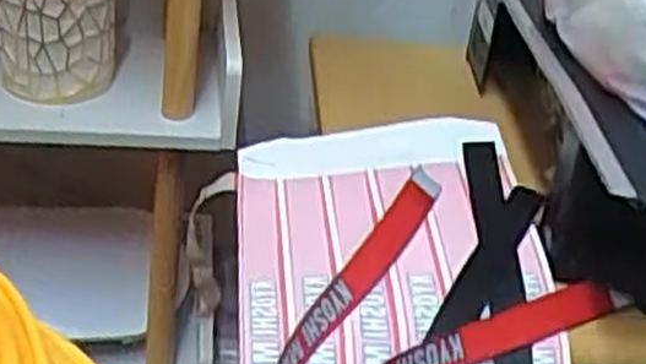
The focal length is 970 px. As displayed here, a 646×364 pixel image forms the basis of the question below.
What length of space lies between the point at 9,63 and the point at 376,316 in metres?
0.42

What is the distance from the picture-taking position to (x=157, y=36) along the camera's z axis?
1.03 metres

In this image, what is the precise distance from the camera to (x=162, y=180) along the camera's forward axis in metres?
0.88

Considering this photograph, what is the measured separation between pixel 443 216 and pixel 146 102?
1.034ft

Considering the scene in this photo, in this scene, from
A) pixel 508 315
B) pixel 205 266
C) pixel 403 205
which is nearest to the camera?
pixel 508 315

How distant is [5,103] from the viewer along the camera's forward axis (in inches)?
34.28

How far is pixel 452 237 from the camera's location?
2.286 ft

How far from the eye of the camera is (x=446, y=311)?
62.6 cm

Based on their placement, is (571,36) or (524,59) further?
(524,59)

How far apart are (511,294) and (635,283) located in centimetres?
8.0

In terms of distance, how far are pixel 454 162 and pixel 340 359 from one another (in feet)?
0.69

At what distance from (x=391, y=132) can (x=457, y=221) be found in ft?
0.43

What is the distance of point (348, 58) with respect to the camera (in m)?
1.05

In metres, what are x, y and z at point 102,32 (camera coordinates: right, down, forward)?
(-0.201, -0.136, 0.861)

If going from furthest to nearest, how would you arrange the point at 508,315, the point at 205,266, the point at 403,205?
the point at 205,266 > the point at 403,205 > the point at 508,315

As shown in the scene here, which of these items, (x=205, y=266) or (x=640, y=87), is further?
(x=205, y=266)

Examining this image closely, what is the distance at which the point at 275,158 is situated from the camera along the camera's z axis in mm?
809

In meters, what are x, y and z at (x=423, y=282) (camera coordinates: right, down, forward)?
(0.067, 0.067, 0.670)

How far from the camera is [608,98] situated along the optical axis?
66.7cm

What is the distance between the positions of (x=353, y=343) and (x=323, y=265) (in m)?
0.07

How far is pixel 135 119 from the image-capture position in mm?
842

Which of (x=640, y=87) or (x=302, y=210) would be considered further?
(x=302, y=210)

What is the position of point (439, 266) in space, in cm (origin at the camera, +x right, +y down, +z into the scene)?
(7.9, 5.7, 68.1)
